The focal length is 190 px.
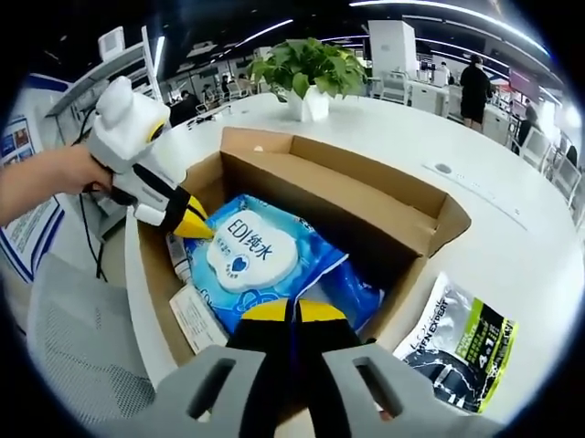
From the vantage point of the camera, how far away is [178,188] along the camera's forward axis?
0.201 meters

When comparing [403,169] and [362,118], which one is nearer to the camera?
[403,169]

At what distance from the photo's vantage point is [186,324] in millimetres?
110

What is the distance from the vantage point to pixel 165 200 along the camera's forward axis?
16.6 centimetres

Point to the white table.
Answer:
[512,228]

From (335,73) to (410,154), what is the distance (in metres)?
0.310

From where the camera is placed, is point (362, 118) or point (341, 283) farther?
point (362, 118)

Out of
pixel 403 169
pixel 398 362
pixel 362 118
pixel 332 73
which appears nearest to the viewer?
pixel 398 362

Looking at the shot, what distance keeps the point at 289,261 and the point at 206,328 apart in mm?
84

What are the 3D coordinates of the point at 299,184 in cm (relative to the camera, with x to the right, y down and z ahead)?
(0.6, -2.9, 17.6)

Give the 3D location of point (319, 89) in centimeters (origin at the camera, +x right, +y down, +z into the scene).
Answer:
(7.3, -35.1, 45.0)

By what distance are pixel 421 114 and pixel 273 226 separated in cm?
86.4

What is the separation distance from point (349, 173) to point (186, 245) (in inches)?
10.10

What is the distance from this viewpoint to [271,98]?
1147mm

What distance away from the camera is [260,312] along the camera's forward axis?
0.296ft

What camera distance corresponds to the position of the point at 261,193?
0.227 metres

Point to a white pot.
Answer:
[313, 106]

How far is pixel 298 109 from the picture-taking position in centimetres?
57.7

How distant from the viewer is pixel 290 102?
57.9 cm
